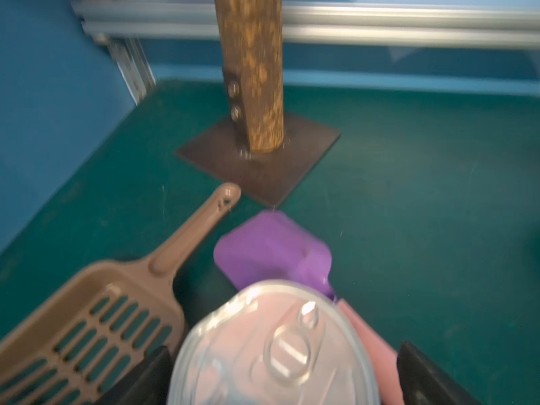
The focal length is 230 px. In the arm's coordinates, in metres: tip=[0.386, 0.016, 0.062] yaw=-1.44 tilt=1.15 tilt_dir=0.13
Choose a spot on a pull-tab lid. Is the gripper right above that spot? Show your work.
Pull-tab lid: pixel (274, 350)
Where the gripper would land: (283, 343)
Error right in the picture ≈ -0.003 m
Error up in the picture ≈ -0.004 m
Picture right, in the arm's axes = (cos(yaw), sin(yaw)) = (cos(-1.44), sin(-1.44)) = (0.130, -0.991)
Picture up, in the arm's axes = (-sin(yaw), cos(yaw)) = (0.991, 0.130)
Move = error right · picture right + error up · picture up = -0.003 · (0.130, -0.991) + (-0.004) · (0.991, 0.130) = (-0.004, 0.002) m
New position = tip + move = (0.386, 0.016) + (-0.004, 0.002) = (0.382, 0.018) m
Length of the move = √((-0.004)² + 0.002²) = 0.004 m
Lined up (within 0.02 m)? 0.004 < 0.02, so yes
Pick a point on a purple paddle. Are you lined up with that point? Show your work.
Purple paddle: pixel (271, 252)
Where the gripper would land: (283, 343)
Error right in the picture ≈ -0.008 m
Error up in the picture ≈ 0.060 m
Picture right, in the arm's axes = (cos(yaw), sin(yaw)) = (cos(-1.44), sin(-1.44)) = (0.130, -0.991)
Picture up, in the arm's axes = (-sin(yaw), cos(yaw)) = (0.991, 0.130)
Move = error right · picture right + error up · picture up = -0.008 · (0.130, -0.991) + 0.060 · (0.991, 0.130) = (0.058, 0.016) m
New position = tip + move = (0.386, 0.016) + (0.058, 0.016) = (0.444, 0.032) m
Length of the move = √(0.058² + 0.016²) = 0.060 m
Lined up (within 0.02 m)? 0.060 ≥ 0.02, so no
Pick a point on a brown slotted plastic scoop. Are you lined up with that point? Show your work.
Brown slotted plastic scoop: pixel (78, 333)
Where the gripper would land: (283, 343)
Error right in the picture ≈ -0.132 m
Error up in the picture ≈ 0.016 m
Picture right, in the arm's axes = (cos(yaw), sin(yaw)) = (cos(-1.44), sin(-1.44)) = (0.130, -0.991)
Picture up, in the arm's axes = (-sin(yaw), cos(yaw)) = (0.991, 0.130)
Move = error right · picture right + error up · picture up = -0.132 · (0.130, -0.991) + 0.016 · (0.991, 0.130) = (-0.001, 0.133) m
New position = tip + move = (0.386, 0.016) + (-0.001, 0.133) = (0.385, 0.149) m
Length of the move = √((-0.001)² + 0.133²) = 0.133 m
Lined up (within 0.02 m)? 0.133 ≥ 0.02, so no
